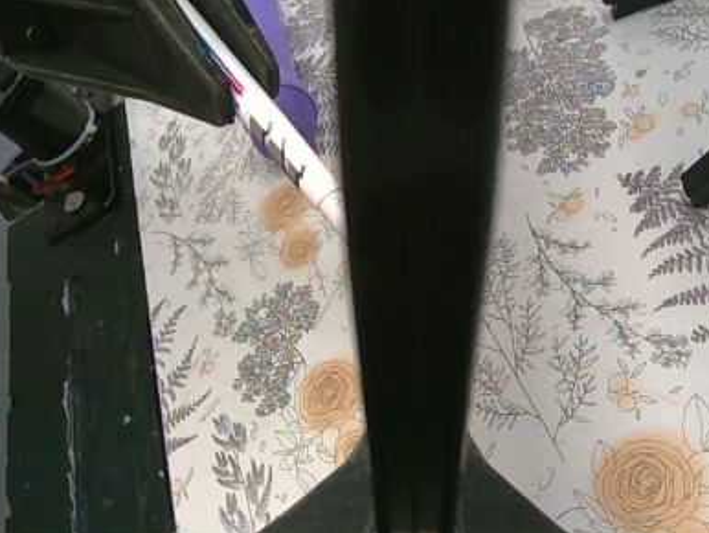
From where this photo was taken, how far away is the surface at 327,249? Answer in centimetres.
It's 44.5 centimetres away.

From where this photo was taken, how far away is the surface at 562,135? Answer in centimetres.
It's 40.2 centimetres away.

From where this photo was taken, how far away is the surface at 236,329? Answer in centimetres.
It's 44.7 centimetres away.

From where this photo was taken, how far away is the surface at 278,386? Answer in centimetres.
It's 40.8 centimetres away.

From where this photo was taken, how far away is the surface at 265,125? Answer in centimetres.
It's 20.1 centimetres away.

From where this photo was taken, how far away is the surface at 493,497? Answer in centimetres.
It's 9.2 centimetres away.

